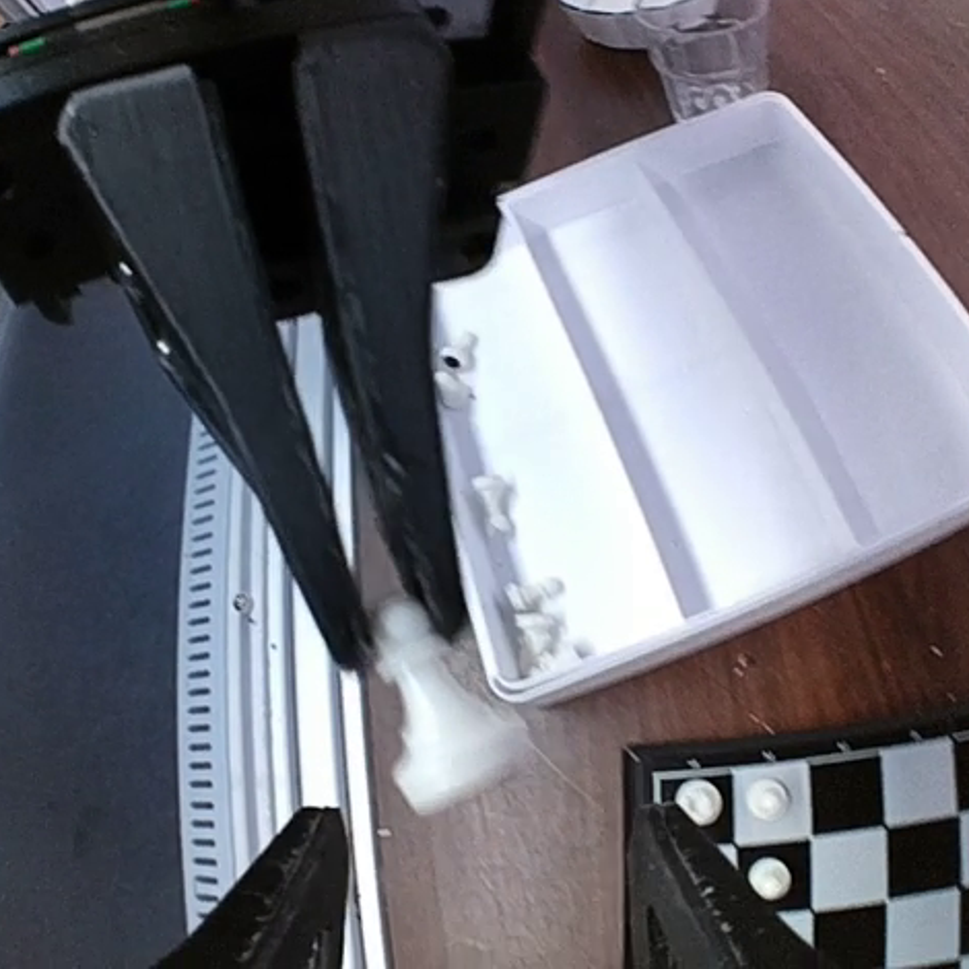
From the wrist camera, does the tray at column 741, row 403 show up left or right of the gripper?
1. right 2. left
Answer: 1
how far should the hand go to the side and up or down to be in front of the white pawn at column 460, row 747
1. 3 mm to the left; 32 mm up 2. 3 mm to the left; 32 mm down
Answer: 1
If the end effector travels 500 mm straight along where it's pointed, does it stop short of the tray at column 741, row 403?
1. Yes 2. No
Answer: 2
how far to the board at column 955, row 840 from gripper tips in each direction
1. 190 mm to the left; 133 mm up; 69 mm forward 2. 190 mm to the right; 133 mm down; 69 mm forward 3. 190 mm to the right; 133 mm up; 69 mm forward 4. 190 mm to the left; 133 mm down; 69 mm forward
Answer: 2
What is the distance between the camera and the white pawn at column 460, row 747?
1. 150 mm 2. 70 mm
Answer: 2
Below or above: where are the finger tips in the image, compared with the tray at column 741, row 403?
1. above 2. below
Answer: 2
